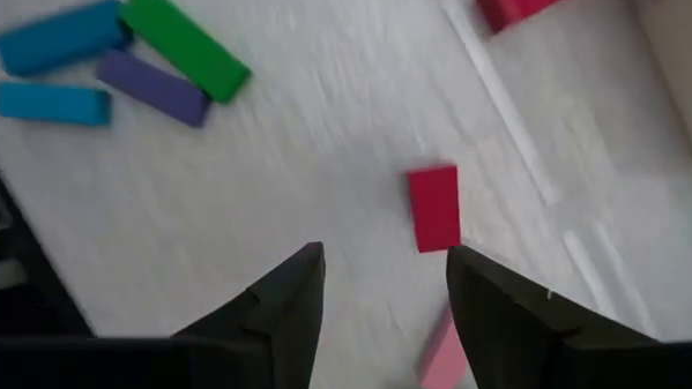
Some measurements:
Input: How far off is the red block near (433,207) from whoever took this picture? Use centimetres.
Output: 25.2
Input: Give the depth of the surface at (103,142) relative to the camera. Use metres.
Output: 0.283
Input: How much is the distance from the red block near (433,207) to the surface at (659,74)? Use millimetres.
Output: 168
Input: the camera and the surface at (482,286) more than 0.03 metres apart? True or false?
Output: True
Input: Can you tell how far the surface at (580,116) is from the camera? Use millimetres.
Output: 244
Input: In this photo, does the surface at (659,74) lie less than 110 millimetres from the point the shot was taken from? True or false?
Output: False
